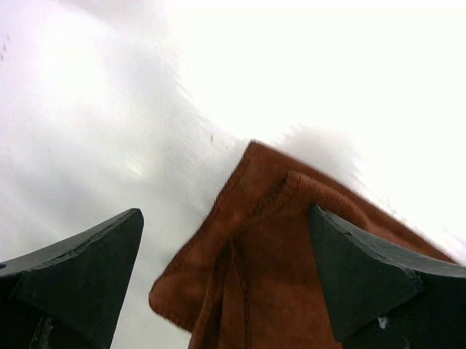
left/right shift for the brown towel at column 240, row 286:
Right 0.4 in.
